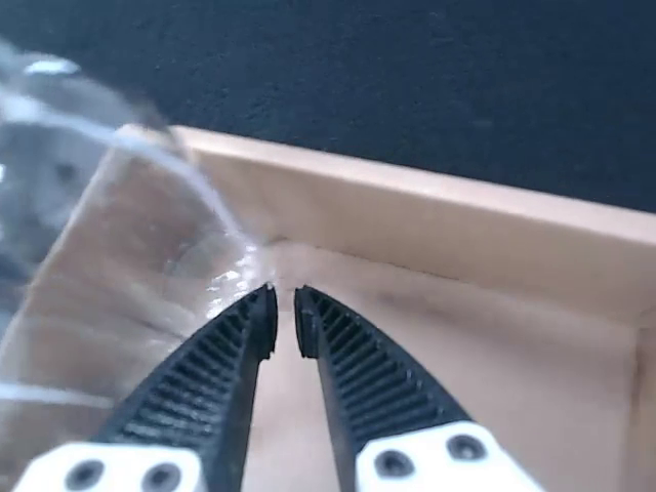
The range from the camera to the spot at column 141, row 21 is 22.2 centimeters.
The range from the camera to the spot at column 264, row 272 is 16.0 centimeters.
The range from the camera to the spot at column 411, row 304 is 14.7 centimeters.
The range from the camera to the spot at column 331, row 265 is 15.8 centimeters.
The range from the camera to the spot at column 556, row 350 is 13.3 centimeters.
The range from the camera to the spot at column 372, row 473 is 7.3 centimeters.
